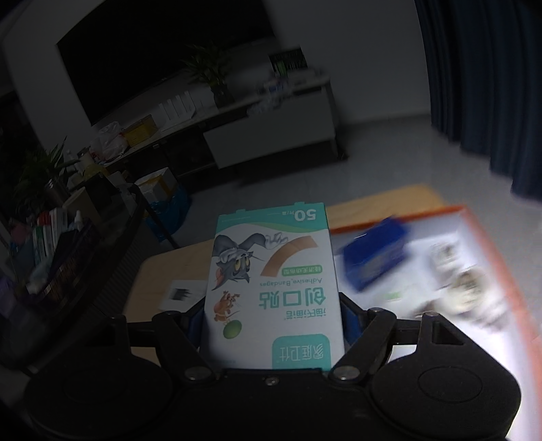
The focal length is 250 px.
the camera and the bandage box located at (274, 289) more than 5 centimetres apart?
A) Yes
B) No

A

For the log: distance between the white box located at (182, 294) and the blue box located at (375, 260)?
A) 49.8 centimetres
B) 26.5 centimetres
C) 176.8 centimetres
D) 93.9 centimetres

B

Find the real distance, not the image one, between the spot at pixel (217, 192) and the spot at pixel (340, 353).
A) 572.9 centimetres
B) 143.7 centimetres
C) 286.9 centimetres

B

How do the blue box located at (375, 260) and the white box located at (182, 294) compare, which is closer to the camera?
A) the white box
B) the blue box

B

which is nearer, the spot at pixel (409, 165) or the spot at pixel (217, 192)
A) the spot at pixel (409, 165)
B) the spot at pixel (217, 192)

A

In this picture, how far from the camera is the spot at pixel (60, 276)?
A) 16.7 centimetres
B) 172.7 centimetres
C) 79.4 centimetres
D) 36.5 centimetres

D

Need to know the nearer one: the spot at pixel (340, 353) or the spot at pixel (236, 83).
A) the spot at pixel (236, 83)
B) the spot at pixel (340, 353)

B

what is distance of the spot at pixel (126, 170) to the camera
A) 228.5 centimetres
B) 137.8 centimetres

B

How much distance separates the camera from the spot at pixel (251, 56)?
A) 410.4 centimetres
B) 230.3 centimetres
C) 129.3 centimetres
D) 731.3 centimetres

C

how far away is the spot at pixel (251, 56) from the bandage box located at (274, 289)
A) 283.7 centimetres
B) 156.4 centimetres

B

